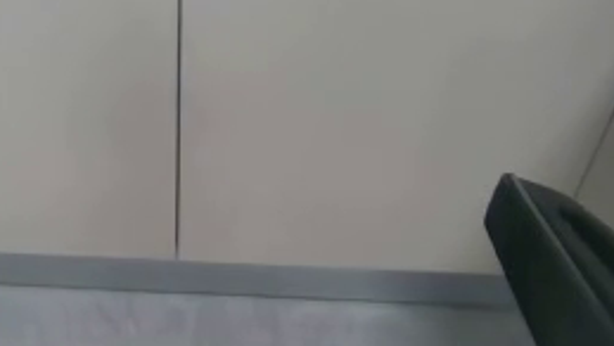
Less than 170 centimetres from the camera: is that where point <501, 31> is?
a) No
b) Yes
b) Yes
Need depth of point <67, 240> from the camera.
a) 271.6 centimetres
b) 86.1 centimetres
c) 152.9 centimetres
b) 86.1 centimetres
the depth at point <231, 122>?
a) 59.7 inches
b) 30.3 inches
b) 30.3 inches
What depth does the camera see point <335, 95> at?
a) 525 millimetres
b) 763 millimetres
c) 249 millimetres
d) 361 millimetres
b) 763 millimetres
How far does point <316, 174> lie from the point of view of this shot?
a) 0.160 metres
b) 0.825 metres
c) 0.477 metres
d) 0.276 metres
b) 0.825 metres
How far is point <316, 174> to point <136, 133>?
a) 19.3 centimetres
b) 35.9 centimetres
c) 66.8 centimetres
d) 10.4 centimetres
a) 19.3 centimetres
